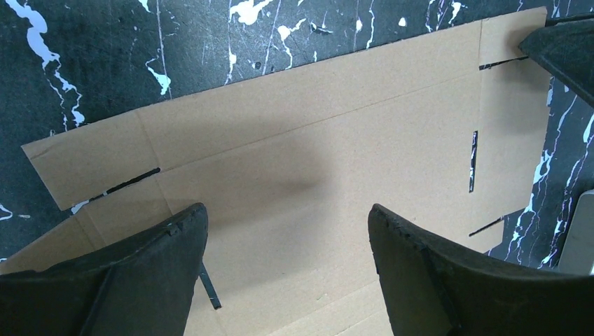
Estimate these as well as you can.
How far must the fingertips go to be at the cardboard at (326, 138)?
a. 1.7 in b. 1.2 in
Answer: a.
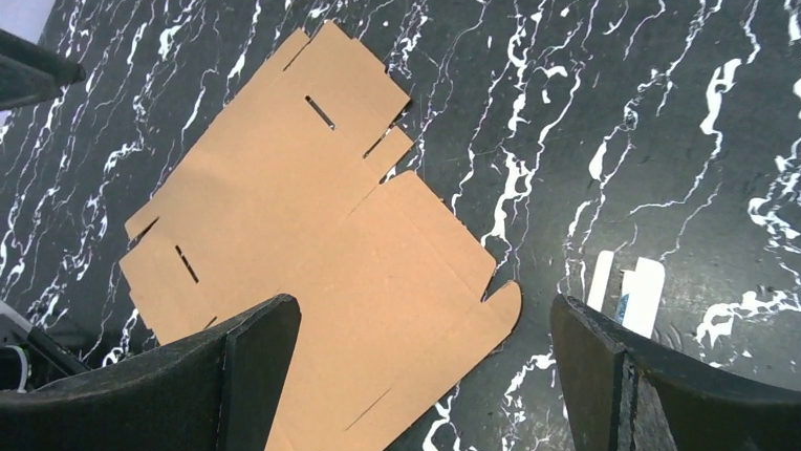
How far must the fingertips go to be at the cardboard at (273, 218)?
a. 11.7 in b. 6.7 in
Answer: a.
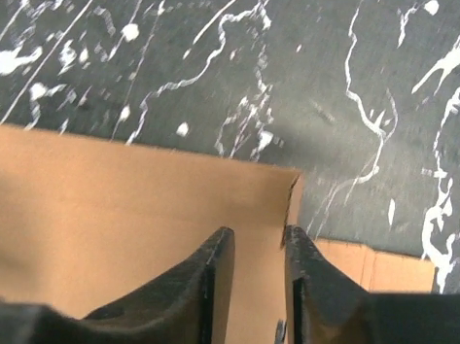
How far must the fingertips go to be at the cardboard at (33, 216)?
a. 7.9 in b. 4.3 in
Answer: b.
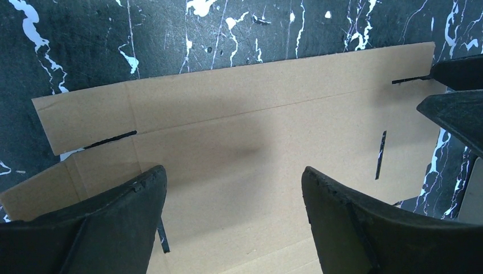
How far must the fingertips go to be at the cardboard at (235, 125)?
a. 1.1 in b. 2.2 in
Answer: a.
